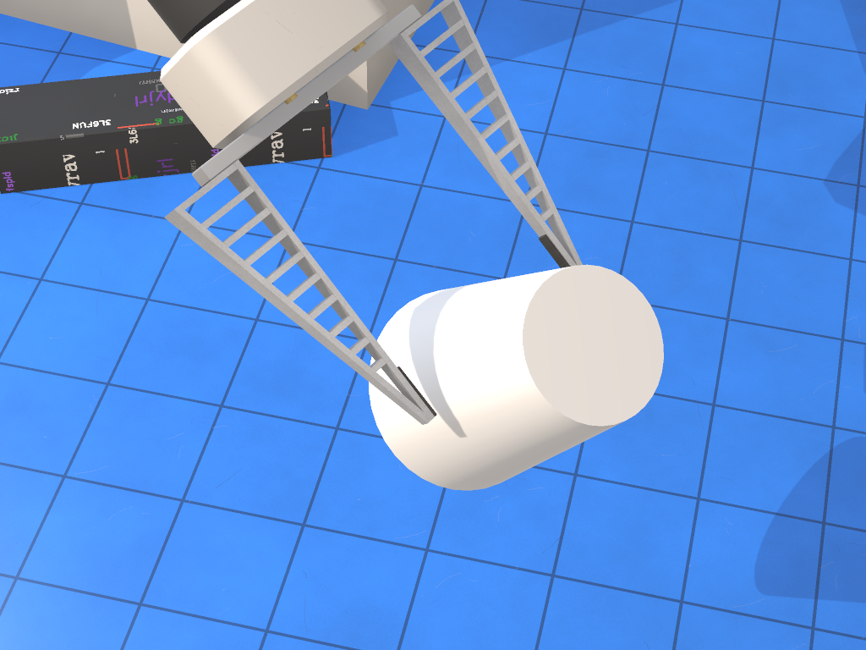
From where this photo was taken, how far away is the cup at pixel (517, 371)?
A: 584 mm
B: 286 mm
A
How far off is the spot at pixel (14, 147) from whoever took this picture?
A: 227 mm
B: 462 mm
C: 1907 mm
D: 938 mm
D
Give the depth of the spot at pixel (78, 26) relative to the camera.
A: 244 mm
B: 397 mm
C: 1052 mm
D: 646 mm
C
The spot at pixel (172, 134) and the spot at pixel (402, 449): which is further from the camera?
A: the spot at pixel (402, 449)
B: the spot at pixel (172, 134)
B
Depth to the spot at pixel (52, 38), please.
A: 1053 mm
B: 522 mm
A
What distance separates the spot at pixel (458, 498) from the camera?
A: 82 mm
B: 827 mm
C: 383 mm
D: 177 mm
B
